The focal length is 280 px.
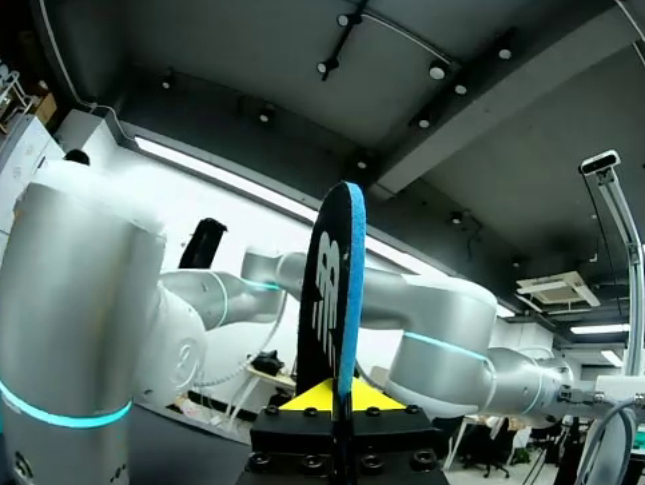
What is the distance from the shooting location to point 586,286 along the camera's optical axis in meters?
2.239

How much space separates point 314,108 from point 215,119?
1240mm

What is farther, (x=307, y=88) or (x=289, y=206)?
(x=289, y=206)

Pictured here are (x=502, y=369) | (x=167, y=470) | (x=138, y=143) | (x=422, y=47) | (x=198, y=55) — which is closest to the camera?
(x=502, y=369)

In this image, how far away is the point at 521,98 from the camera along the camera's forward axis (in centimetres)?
132.7

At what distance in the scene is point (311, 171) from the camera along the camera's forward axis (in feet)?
10.781

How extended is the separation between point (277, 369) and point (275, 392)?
1.280ft

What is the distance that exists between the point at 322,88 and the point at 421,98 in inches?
37.08

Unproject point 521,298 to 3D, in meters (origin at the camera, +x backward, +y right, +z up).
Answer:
(-3.395, 2.963, -0.774)

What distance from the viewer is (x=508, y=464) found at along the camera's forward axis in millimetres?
2501

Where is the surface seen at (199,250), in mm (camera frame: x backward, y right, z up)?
(-2145, -1000, -47)

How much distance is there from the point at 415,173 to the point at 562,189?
1640mm

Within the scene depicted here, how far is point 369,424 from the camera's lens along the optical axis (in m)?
0.071

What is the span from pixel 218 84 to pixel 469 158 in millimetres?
2860

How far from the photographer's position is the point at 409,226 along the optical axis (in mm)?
3493

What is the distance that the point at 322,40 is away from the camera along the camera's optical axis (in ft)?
6.363

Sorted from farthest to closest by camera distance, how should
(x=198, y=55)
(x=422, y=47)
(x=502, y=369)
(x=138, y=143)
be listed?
(x=138, y=143), (x=198, y=55), (x=422, y=47), (x=502, y=369)

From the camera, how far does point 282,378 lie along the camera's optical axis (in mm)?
2470

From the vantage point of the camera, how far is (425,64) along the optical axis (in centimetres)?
182.5

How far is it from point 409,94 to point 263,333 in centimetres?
281.6

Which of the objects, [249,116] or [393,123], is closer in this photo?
[393,123]

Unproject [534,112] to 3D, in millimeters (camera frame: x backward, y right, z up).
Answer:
(-1650, 1691, 1133)

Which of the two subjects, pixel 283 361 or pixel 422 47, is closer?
pixel 422 47
